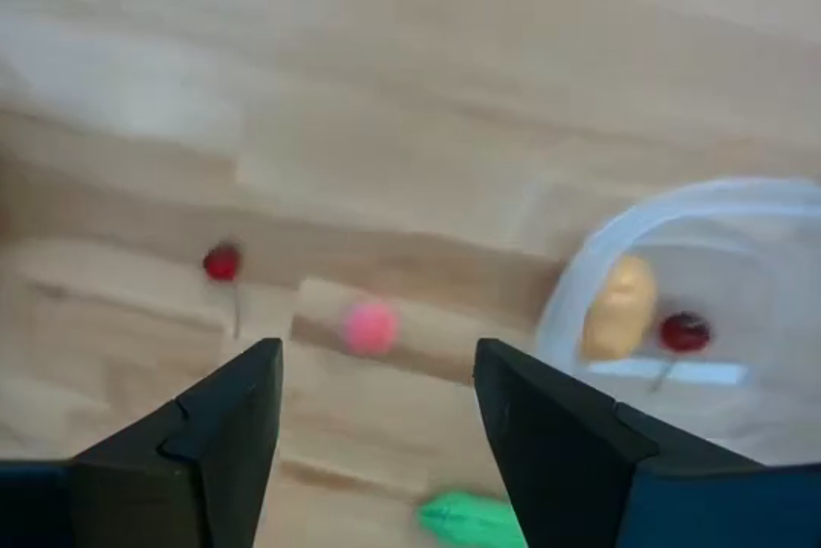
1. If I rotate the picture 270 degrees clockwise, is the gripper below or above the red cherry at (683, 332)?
below
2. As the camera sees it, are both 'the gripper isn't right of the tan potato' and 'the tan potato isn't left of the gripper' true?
yes
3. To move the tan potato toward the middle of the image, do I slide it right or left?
left
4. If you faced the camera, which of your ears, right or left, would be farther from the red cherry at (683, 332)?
right
